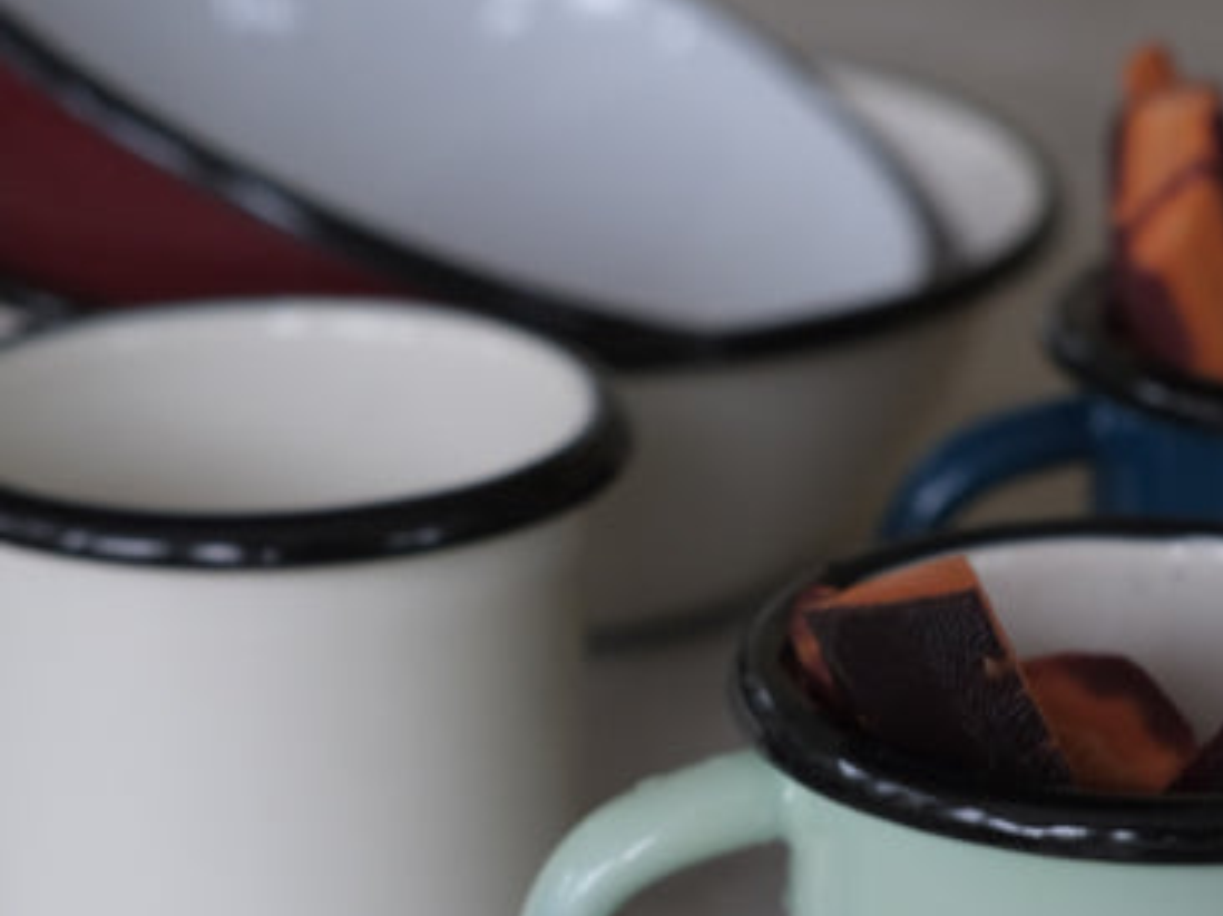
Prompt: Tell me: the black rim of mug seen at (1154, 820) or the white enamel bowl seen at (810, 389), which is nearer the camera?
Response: The black rim of mug.

